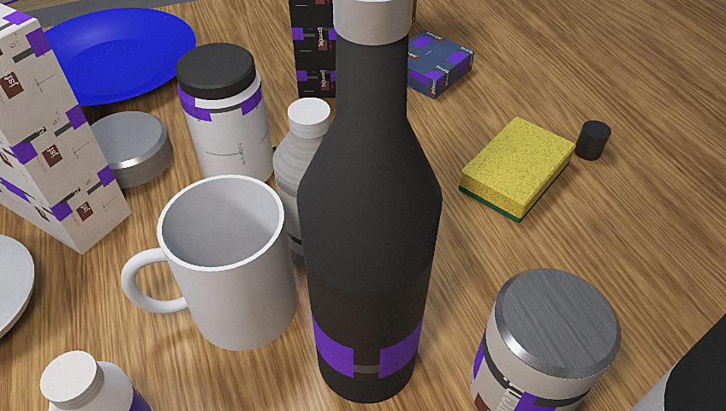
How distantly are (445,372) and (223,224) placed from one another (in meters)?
0.21

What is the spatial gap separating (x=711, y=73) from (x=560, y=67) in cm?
18.4

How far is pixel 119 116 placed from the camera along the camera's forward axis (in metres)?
0.56

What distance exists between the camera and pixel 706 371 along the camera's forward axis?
21.2 cm

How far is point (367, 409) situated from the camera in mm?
397

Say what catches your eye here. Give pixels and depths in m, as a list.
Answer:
- plate [119, 52]: 0.689 m
- cylinder [592, 139]: 0.549 m
- bottle [89, 385]: 0.305 m
- mug [218, 239]: 0.444 m

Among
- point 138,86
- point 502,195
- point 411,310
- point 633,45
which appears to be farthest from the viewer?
point 633,45

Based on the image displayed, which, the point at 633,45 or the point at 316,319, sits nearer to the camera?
the point at 316,319

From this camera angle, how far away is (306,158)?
15.47 inches

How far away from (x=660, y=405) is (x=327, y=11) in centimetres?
45.3

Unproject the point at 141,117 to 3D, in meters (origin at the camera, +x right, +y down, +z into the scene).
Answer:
(-0.226, -0.090, 0.558)

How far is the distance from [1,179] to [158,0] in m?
1.99

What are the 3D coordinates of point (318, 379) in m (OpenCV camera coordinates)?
(-0.033, 0.131, 0.412)

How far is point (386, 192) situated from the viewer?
24.7 cm

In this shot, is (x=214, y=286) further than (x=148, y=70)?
No

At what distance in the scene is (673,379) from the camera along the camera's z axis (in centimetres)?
24.2

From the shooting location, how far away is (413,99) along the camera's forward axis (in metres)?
0.63

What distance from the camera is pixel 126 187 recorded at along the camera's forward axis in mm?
534
